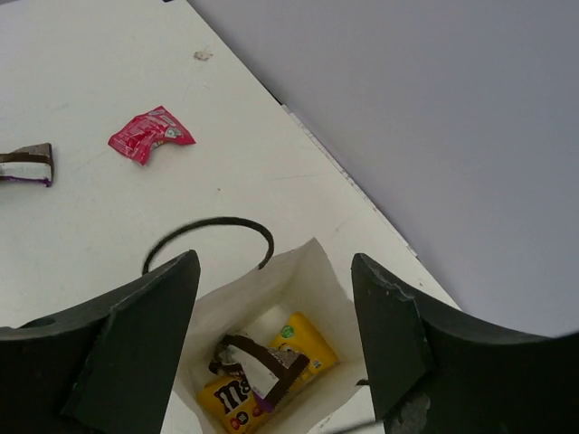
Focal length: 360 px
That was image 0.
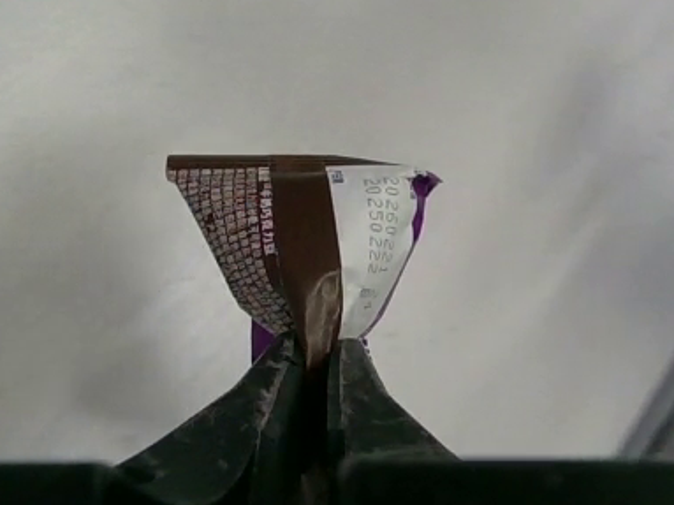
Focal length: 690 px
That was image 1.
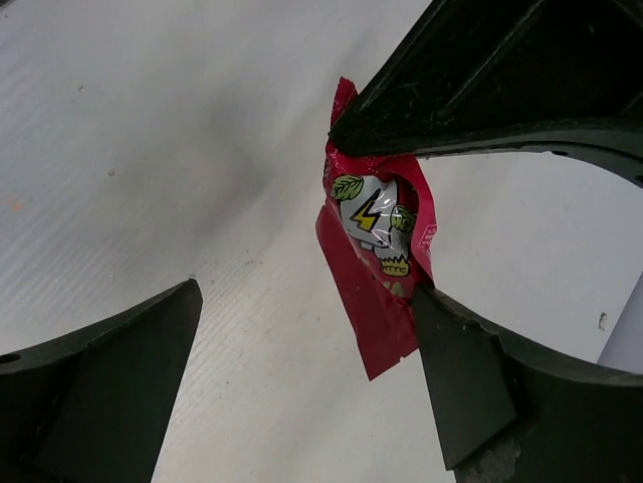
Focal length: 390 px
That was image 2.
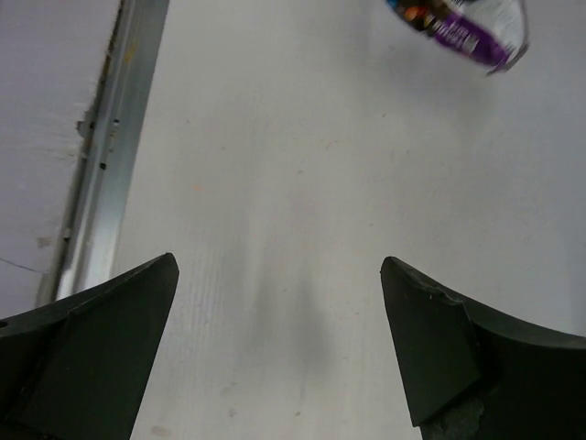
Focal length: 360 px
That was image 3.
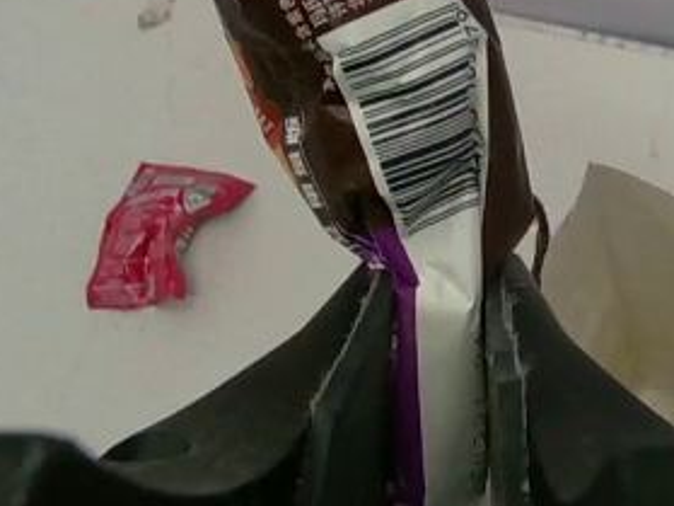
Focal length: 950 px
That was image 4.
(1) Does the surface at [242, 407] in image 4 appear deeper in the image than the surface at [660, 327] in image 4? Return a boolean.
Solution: false
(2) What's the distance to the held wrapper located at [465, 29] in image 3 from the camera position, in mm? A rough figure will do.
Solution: 230
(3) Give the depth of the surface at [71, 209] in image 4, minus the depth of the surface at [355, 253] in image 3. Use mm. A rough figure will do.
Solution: 367
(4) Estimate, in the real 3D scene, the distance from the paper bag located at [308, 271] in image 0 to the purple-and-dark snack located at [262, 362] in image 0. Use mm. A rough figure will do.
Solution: 137
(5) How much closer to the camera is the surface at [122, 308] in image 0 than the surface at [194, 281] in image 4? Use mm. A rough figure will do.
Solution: 504
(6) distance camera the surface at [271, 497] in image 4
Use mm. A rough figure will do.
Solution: 55
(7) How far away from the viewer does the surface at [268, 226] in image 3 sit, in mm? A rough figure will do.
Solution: 284
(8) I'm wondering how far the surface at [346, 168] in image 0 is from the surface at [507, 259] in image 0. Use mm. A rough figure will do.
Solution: 251
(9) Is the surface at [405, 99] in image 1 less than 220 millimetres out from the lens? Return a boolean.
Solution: false
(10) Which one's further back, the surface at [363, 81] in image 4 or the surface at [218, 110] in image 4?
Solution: surface at [218, 110] in image 4
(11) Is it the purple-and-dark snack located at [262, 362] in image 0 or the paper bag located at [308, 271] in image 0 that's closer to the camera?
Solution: paper bag
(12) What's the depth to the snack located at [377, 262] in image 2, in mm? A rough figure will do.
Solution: 136
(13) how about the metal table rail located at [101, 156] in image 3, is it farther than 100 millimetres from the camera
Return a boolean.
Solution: true
